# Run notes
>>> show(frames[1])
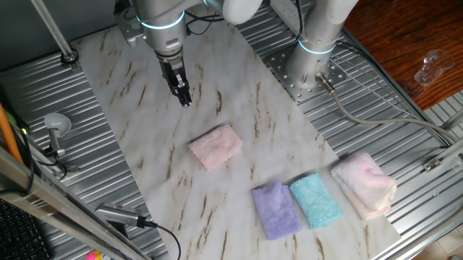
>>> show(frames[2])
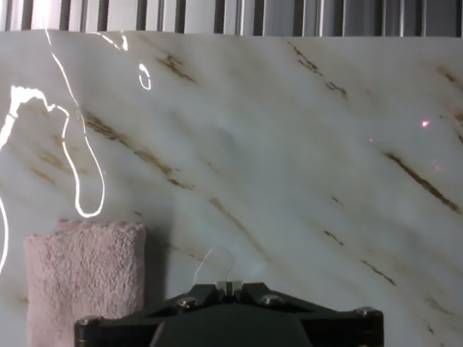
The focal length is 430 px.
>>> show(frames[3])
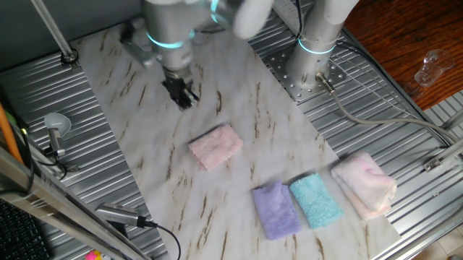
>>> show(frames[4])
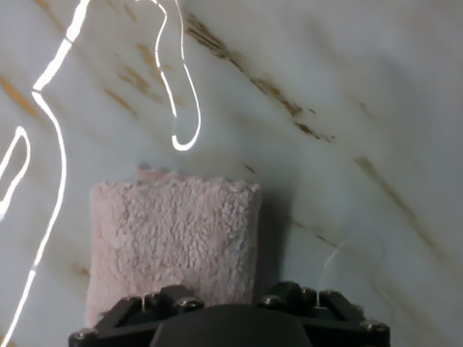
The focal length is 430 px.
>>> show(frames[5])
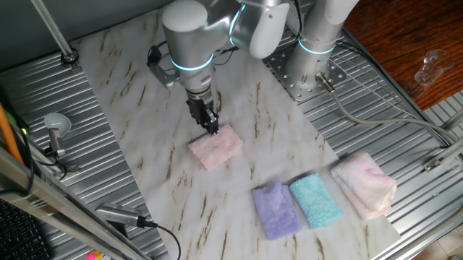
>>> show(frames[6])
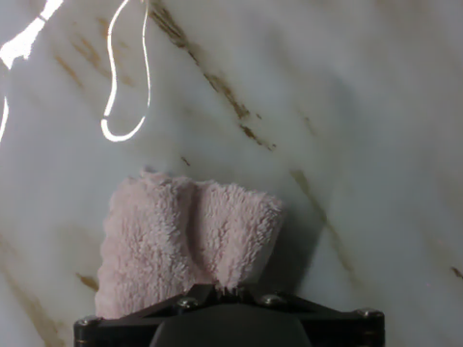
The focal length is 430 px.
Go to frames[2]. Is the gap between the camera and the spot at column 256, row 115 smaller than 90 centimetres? Yes.
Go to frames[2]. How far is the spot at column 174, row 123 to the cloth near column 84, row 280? Approximately 16.5 centimetres.
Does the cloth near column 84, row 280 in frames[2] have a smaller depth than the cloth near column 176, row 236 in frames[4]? No.
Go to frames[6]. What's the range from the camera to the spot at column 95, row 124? Approximately 24.4 centimetres.
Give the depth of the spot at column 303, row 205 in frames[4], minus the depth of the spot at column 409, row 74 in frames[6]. 4.7 centimetres.
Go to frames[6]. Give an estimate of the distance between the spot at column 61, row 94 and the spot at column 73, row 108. Approximately 1.0 centimetres.
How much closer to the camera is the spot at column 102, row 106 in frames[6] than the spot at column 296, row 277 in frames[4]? 5.0 centimetres.
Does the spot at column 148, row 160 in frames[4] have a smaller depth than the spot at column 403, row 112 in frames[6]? No.
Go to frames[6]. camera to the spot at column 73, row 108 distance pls Approximately 24.3 centimetres.
